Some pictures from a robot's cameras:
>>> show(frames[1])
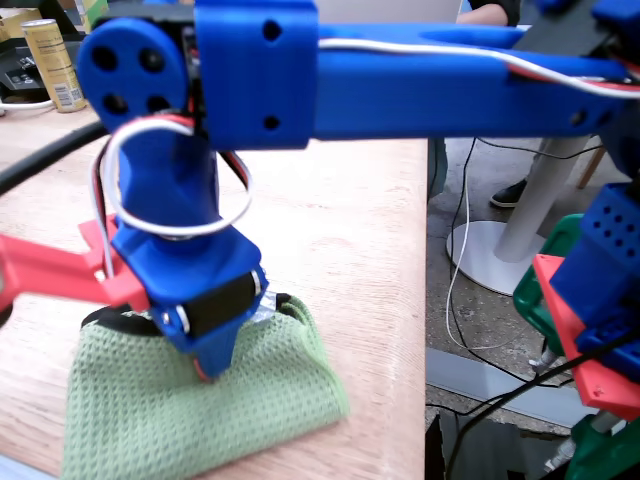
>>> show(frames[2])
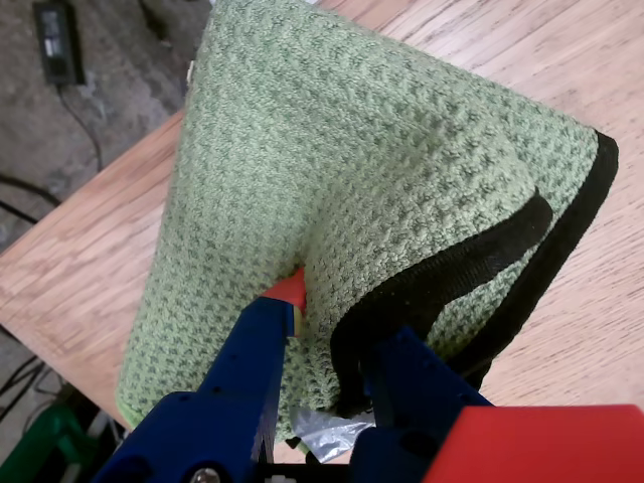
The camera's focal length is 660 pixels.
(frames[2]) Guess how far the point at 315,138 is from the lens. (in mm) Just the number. 190
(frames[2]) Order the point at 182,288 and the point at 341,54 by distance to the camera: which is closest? point at 341,54
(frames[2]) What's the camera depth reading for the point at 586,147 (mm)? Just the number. 185
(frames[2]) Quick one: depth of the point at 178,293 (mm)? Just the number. 208
